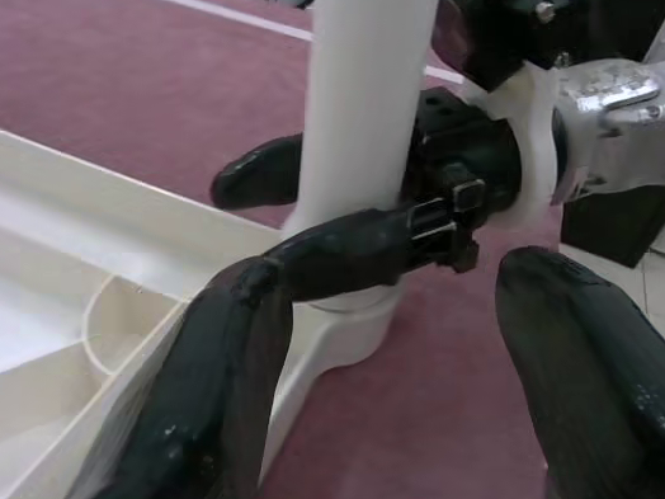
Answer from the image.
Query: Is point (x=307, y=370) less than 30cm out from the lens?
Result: yes
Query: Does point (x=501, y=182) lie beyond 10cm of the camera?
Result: yes
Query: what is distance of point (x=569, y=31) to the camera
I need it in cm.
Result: 15.5cm
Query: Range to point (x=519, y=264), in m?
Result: 0.092m
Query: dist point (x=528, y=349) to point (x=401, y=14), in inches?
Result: 3.9in
